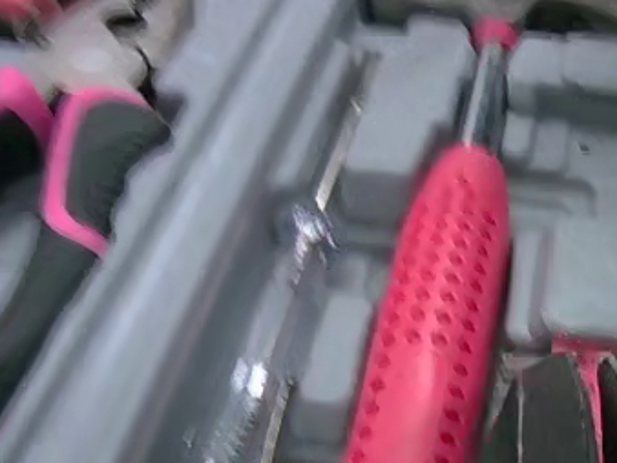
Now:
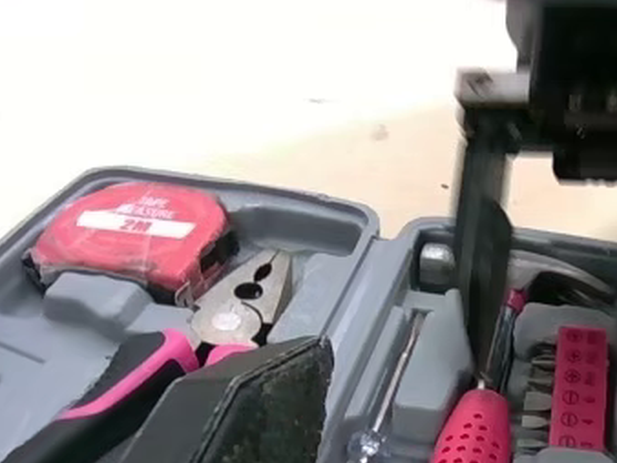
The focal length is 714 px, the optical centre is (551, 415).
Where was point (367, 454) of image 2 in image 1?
[307, 239]
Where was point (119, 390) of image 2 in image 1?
out of view
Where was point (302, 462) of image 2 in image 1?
on the gripper
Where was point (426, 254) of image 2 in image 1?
out of view
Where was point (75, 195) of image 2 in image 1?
out of view
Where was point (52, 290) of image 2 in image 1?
out of view
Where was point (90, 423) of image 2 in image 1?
out of view
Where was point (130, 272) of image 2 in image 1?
out of view
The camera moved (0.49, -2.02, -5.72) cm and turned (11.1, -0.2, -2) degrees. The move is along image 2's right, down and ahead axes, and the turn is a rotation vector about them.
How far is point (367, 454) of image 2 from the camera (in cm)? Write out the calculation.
Same point in image 1: (307, 239)
Lens distortion: small
With the camera's turn undone = (307, 239) rotated by (-11.1, 0.2, 2) degrees = (321, 373)
Disparity in y = 373 − 454 = -81 px
Pixels from centre = 373 − 415 = -42 px
Depth = (focal length × move down − pixels from centre × move ahead) / disparity = (714 × (-2.02) − (-42) × (-5.72)) / (-81) = (-1442.28 − 240.24) / (-81) = -1682.52 / (-81) = 20.8 cm
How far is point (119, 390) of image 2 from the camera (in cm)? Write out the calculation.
Same point in image 1: out of view, so can't triangulate
Depth by eye ≈ 19.5 cm
